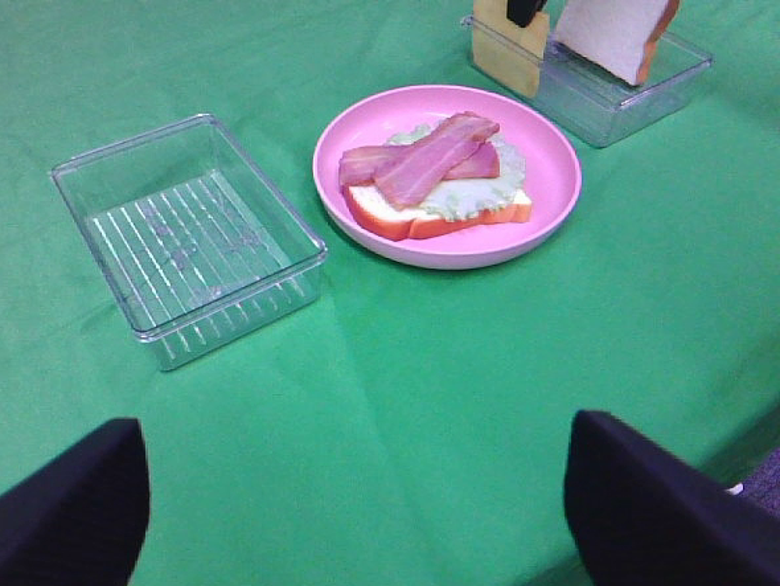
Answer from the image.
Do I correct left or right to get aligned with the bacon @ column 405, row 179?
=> Confirmed: right.
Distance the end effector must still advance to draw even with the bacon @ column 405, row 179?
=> 40.0 cm or so.
